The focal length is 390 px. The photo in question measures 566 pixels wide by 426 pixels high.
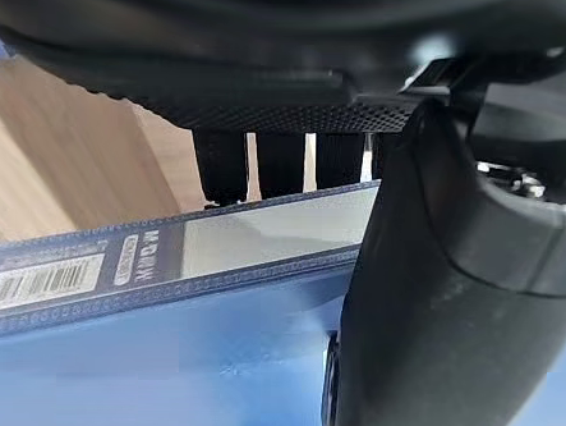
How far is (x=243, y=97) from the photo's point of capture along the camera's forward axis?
0.07 meters

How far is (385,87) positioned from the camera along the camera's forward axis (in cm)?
6.3

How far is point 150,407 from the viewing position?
0.12 meters

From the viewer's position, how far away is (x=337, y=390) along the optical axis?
0.286ft

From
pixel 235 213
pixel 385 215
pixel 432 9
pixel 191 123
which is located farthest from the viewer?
pixel 235 213

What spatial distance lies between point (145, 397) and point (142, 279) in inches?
1.46

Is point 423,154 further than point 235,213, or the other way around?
point 235,213

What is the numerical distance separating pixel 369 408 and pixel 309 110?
0.201 feet

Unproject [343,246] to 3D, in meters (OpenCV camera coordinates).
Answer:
(0.016, 0.009, 0.099)

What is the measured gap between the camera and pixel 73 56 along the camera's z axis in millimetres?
62

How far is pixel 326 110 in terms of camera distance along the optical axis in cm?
8.1

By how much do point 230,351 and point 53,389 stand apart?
52 mm

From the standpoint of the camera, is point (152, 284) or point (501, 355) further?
point (152, 284)

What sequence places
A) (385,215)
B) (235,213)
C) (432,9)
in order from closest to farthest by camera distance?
(432,9) < (385,215) < (235,213)

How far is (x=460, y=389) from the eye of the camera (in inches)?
2.57

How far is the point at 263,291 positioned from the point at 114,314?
0.04 meters

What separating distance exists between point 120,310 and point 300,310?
44mm

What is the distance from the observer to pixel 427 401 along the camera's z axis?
6.9 centimetres

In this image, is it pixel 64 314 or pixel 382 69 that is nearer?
pixel 382 69

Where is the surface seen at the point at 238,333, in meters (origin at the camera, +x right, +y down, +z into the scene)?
(-0.011, 0.031, 0.102)

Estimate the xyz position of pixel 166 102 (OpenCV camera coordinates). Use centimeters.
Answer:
(-2.2, -2.1, 7.7)

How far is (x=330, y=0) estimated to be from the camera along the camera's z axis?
0.05 metres

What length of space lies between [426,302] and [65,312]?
9.1 cm
